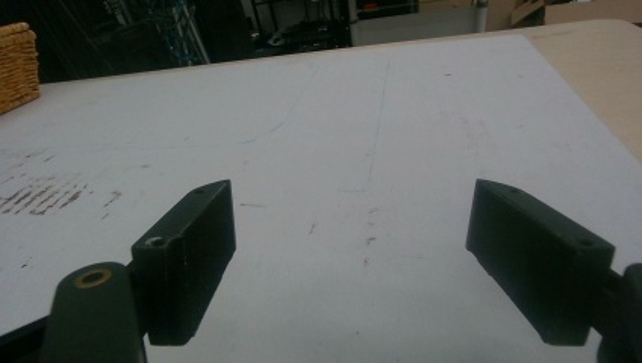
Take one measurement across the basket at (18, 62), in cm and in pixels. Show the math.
True span: about 10.2 cm
Edge pixels: (19, 23), (19, 105)
Span in pixels = 105 - 23 = 82 px
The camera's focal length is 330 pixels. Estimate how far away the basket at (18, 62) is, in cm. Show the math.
Depth = focal length * true span / span in pixels = 330 * 10.2 / 82 = 41.0 cm
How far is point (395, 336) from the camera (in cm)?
10.5
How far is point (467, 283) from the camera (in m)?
0.12
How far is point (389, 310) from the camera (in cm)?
11.3
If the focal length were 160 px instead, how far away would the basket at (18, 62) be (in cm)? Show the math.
Depth = focal length * true span / span in pixels = 160 * 10.2 / 82 = 19.9 cm
